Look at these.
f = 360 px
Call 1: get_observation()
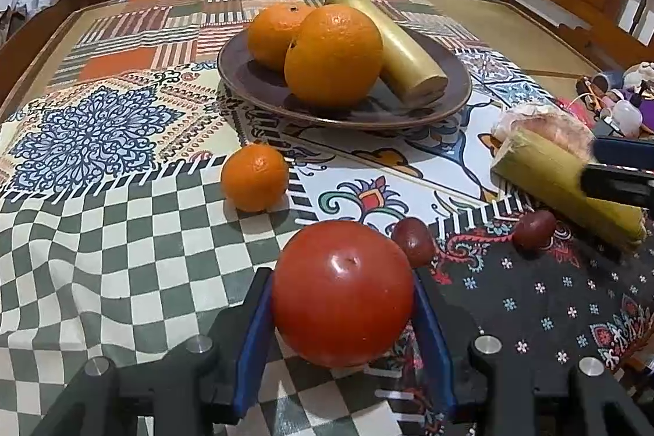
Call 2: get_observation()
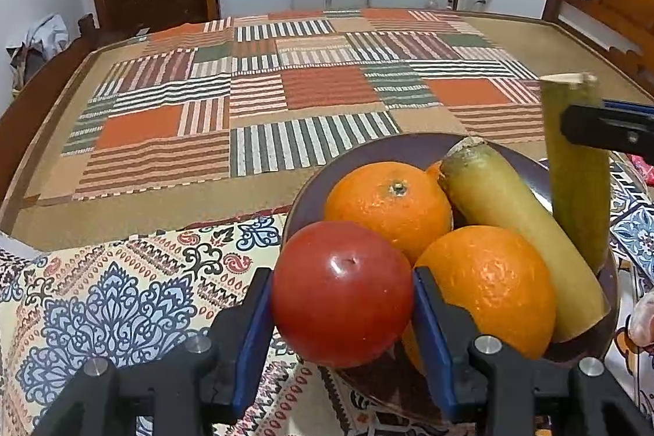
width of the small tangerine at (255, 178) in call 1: 33 mm
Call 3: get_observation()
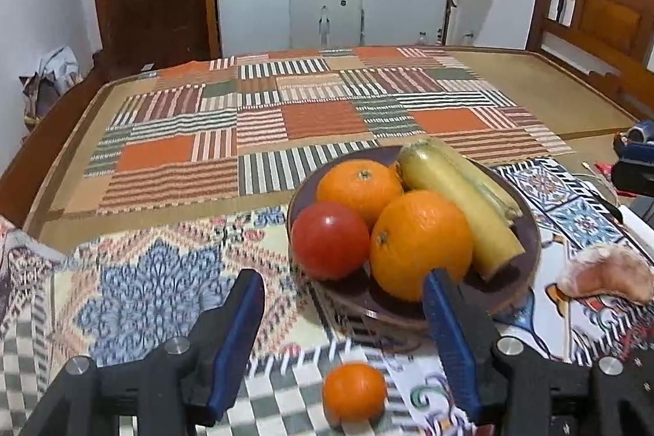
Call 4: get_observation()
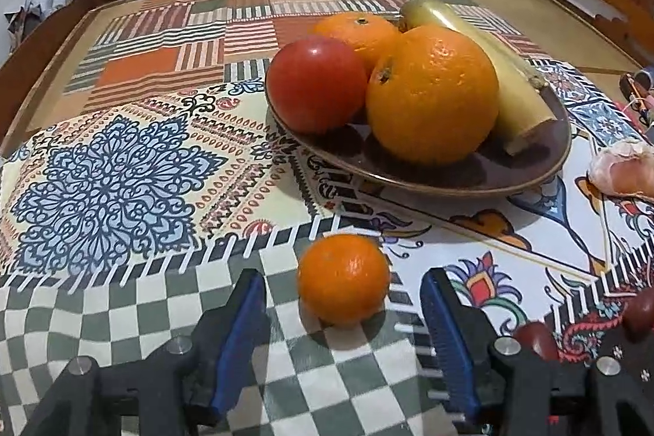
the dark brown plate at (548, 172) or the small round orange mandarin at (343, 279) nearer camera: the small round orange mandarin
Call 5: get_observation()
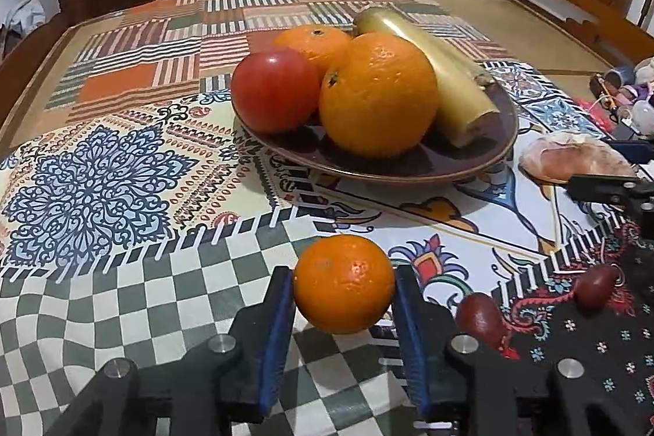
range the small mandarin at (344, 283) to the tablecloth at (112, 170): 182 mm
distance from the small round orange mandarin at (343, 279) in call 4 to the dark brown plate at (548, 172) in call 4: 122 mm
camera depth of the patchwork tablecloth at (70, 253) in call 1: 137 mm
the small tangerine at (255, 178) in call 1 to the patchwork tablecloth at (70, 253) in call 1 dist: 105 mm
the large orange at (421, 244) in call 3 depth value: 189 mm
